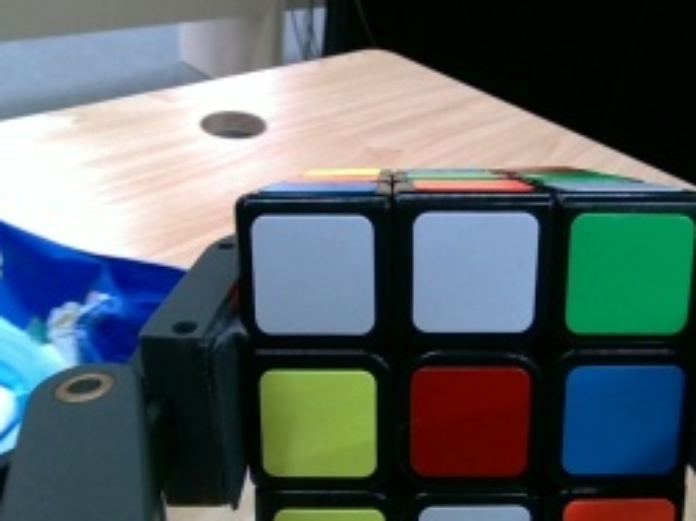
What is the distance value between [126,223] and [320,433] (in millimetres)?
298

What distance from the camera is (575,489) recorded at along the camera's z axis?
0.079 m

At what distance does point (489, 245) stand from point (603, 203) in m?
0.015

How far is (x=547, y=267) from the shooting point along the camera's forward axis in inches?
2.99

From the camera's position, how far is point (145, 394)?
7.3 cm

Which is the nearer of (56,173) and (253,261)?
(253,261)

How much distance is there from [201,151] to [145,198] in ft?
0.234

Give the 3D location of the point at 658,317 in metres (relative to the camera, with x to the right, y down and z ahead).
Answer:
(0.040, 0.007, 0.075)

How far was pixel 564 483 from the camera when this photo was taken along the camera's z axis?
3.13 inches

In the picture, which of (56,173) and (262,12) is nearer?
(56,173)

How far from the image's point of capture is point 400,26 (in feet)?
4.337

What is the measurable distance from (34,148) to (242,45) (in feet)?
5.483

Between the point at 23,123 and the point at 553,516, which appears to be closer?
the point at 553,516

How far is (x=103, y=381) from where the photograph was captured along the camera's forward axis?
0.242 feet

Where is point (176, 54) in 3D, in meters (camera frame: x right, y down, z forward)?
(-0.580, -0.704, 2.090)

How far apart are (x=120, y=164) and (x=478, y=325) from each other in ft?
1.212

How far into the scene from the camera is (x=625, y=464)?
3.06 inches

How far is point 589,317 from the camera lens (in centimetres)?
7.6

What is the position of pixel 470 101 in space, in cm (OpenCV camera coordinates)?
(11.5, -15.0, 56.0)

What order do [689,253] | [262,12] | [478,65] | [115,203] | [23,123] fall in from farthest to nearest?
[262,12] > [478,65] > [23,123] > [115,203] > [689,253]

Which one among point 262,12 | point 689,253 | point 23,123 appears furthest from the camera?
point 262,12

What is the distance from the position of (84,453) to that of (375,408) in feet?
0.117

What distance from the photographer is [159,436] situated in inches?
2.86
